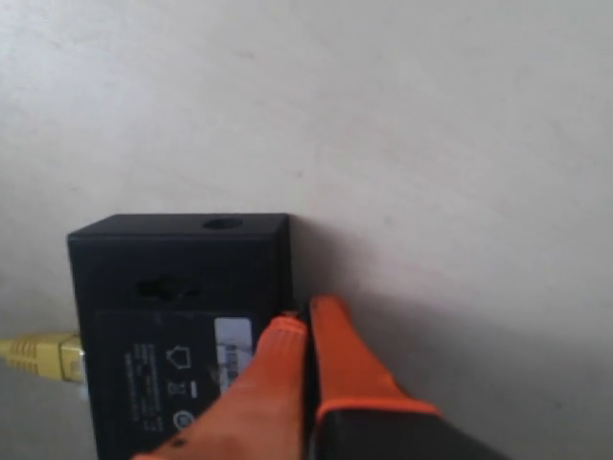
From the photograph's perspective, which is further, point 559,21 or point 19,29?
point 19,29

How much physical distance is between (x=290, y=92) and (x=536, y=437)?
0.113 meters

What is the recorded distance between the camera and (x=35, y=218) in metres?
0.139

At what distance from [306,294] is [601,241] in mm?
74

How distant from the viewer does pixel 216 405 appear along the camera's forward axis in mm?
73

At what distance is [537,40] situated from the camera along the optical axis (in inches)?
4.15

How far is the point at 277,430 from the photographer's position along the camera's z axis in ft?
0.213

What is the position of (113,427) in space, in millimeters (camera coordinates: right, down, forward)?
(-45, 51, 111)

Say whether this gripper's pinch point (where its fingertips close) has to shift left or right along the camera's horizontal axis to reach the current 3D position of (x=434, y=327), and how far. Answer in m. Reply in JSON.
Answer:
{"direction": "right", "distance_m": 0.033}

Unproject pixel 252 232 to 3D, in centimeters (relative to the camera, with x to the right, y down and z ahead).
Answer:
(-1.1, 0.5, 10.1)

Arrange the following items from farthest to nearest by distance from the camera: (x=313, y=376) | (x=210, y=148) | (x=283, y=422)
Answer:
1. (x=210, y=148)
2. (x=313, y=376)
3. (x=283, y=422)

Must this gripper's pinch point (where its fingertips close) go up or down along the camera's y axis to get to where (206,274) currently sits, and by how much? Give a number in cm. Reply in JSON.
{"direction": "up", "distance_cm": 2.0}

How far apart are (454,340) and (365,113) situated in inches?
2.53

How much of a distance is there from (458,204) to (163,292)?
0.073m

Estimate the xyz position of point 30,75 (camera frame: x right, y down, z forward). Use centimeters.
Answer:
(-7.5, -3.7, 12.9)

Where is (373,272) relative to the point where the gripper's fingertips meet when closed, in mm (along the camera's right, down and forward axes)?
(16, -17, 5)

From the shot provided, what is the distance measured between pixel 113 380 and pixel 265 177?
0.060 m

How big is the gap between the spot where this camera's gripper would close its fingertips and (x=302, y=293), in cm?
1.5

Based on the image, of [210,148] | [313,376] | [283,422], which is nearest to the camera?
[283,422]

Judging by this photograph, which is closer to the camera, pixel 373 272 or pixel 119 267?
pixel 119 267

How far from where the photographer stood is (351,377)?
0.081 meters

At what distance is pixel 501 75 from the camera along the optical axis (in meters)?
0.108

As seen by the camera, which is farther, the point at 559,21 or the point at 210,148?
the point at 210,148

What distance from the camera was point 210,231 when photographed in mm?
103

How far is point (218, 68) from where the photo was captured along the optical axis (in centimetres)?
11.9

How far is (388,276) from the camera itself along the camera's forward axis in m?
0.125
